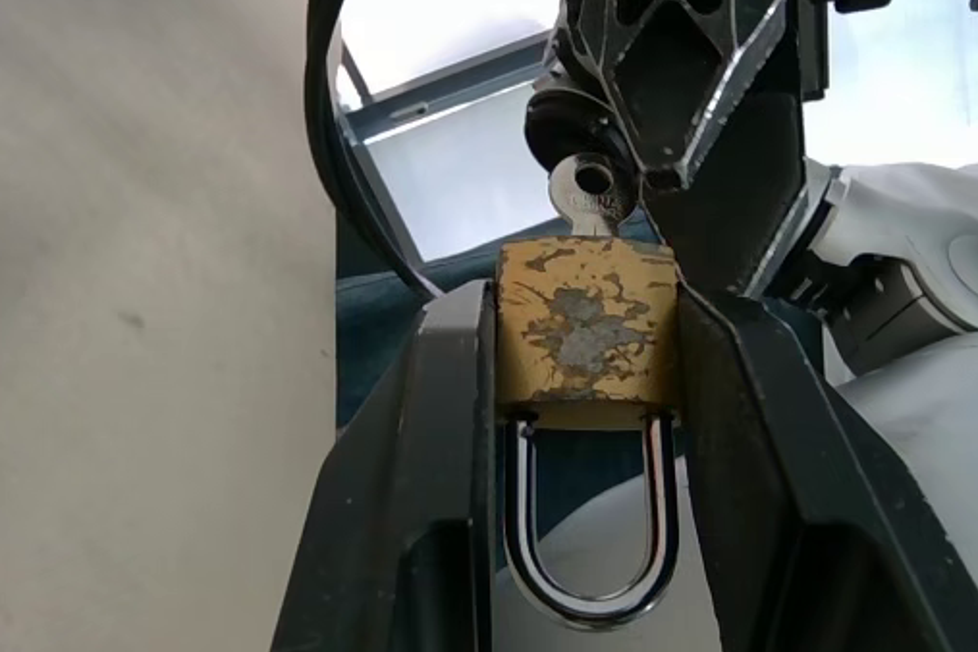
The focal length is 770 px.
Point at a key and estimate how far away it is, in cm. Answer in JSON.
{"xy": [589, 197], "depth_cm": 10.8}
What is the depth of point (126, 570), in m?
0.169
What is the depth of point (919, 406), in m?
0.287
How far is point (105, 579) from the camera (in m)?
0.163
